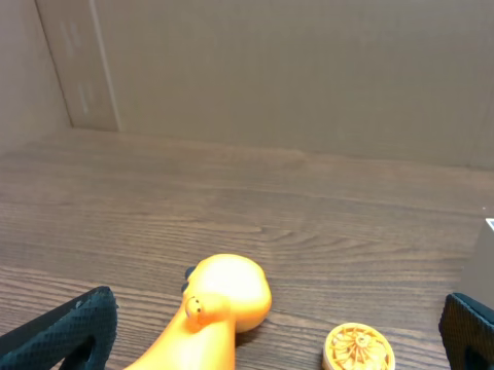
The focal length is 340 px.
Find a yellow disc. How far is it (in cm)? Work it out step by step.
Pixel: (356, 347)
Opposite edges: (324, 346), (389, 346)
Span in the image = 389 - 324 = 65 px
Actual span ≈ 4.8 cm
Depth = focal length × actual span / span in the image = 340 × 4.8 / 65 = 25.1 cm
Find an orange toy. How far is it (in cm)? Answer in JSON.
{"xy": [225, 302], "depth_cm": 23.2}
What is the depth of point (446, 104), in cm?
53.9
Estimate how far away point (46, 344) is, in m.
0.067
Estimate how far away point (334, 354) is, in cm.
24.2
